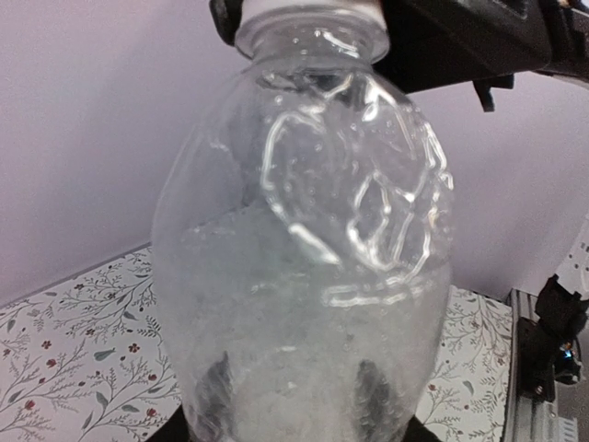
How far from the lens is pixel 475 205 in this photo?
22.20 inches

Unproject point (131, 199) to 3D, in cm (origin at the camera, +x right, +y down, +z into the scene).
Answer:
(-33.1, -3.7, 59.0)

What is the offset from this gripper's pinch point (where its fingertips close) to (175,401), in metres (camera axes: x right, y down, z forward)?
(-0.137, 0.165, 0.216)

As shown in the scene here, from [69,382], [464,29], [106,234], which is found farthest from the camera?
[106,234]

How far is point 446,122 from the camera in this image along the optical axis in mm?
540

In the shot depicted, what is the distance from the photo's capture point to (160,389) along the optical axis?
320 millimetres

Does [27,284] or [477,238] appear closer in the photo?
[27,284]

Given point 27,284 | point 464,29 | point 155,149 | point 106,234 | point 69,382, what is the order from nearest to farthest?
point 464,29 → point 69,382 → point 27,284 → point 106,234 → point 155,149

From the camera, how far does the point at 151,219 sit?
0.648 m

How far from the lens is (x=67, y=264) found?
49.5cm

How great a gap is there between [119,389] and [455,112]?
27.66 inches

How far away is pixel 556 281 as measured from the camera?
12.96 inches

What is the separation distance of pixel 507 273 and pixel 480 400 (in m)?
0.354

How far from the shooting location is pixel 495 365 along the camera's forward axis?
1.241 feet

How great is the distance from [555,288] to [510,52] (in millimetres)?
438

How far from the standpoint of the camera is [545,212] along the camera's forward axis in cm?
49.5

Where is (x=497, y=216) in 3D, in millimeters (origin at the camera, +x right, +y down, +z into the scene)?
(420, -1, 548)

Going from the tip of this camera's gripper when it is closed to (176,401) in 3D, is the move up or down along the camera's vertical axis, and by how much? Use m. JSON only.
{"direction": "down", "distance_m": 0.164}

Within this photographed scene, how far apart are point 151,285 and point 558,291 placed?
2.119 feet

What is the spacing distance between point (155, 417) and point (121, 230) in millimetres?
415

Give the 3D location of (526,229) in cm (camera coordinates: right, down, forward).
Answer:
(48.7, 2.6, 52.5)

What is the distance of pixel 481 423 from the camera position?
289 mm

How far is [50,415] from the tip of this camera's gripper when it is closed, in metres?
0.367

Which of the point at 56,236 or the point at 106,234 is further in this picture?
the point at 106,234

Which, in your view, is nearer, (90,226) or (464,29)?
(464,29)

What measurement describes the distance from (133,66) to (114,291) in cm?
41.4

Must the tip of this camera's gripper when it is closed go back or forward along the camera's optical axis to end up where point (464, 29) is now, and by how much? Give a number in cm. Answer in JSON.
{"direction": "back", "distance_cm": 3.8}
